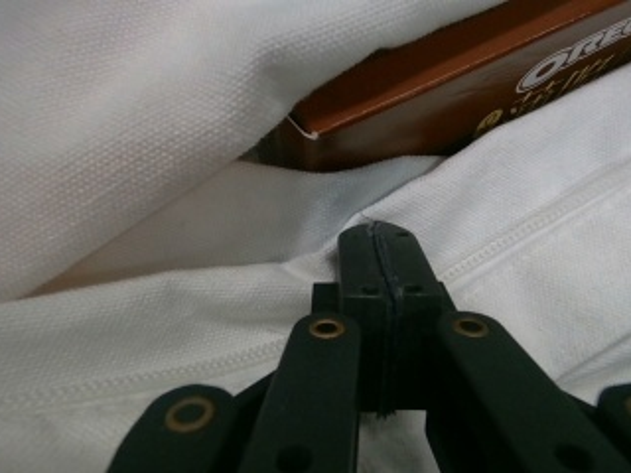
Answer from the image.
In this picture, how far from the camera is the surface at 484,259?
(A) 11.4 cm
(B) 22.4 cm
A
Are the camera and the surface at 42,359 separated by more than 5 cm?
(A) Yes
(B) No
A
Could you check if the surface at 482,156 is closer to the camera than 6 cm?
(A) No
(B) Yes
A
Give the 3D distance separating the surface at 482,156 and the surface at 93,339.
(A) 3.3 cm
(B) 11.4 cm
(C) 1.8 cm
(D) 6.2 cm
B
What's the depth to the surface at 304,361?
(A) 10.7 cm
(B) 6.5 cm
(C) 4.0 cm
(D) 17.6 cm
B
